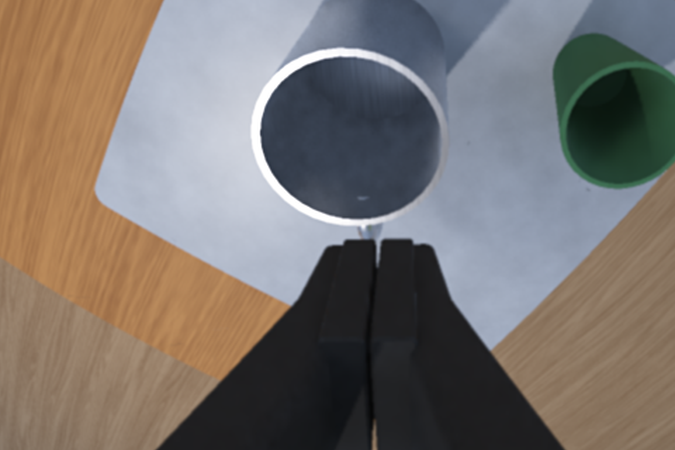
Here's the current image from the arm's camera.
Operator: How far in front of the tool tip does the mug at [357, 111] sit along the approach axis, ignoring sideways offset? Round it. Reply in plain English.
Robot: Along where the gripper points, the separation between its tips and the mug at [357, 111] is 0.24 metres.
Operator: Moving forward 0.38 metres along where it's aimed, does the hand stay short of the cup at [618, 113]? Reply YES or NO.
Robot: NO
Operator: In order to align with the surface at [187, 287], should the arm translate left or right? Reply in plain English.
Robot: From the hand's current position, the surface at [187, 287] is to the left.
